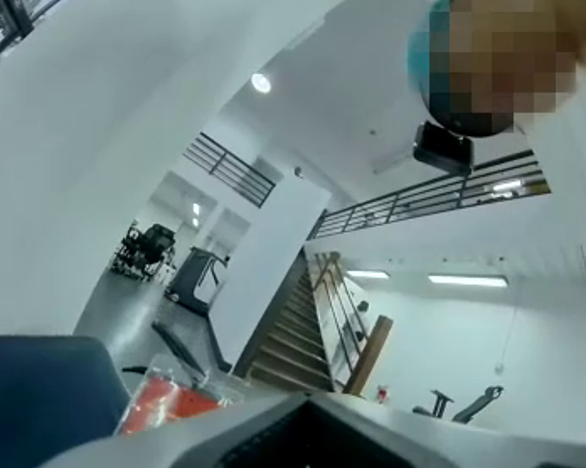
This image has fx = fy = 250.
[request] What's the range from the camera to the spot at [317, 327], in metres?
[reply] 3.51 metres
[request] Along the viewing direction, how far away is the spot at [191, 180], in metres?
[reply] 5.68 metres
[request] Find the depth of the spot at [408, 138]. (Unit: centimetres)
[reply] 554 centimetres
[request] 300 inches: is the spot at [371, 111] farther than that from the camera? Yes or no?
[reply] No
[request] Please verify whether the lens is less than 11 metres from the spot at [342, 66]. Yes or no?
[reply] Yes
